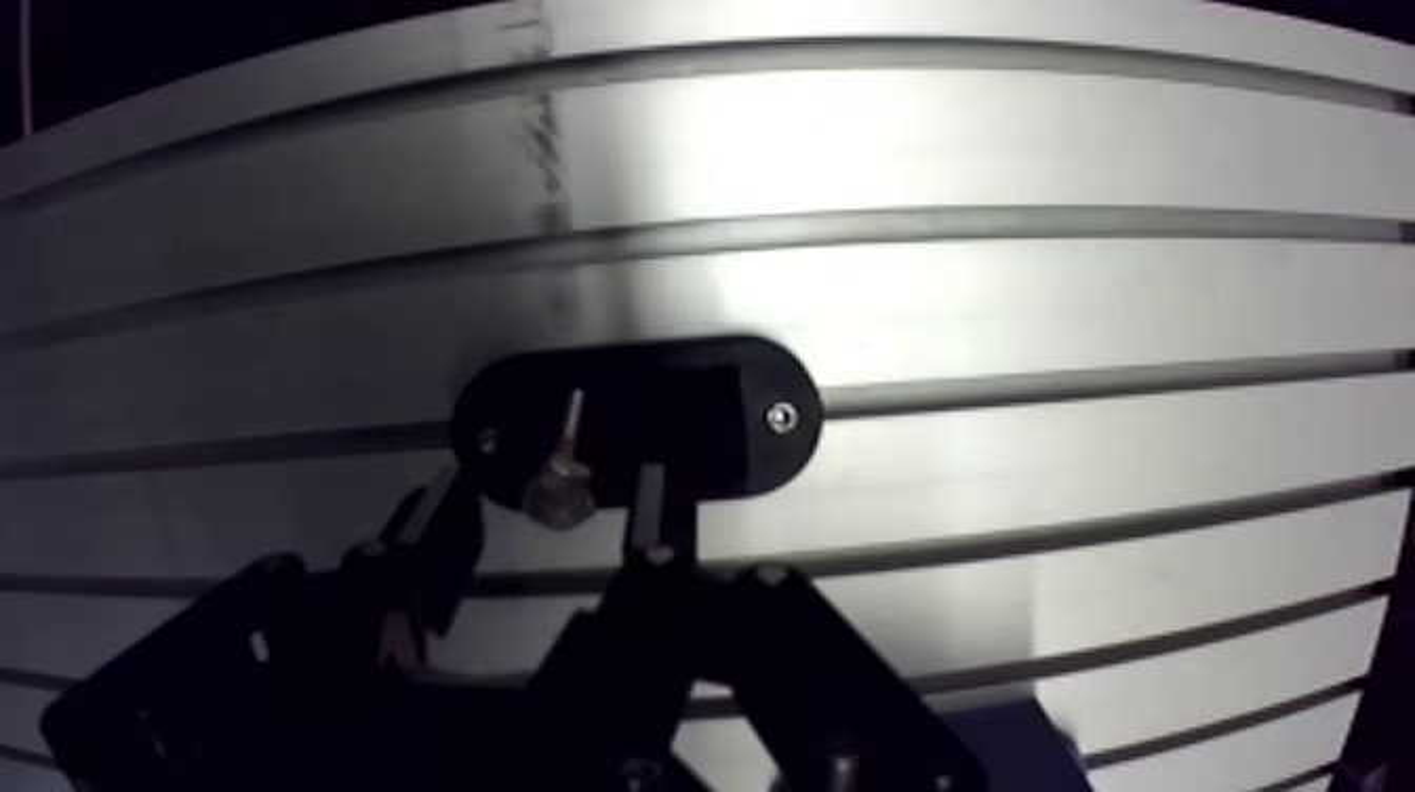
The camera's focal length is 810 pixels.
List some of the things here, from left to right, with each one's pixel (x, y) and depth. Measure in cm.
1. metal key: [561, 498]; 18.0 cm
2. black oval plate: [729, 418]; 21.8 cm

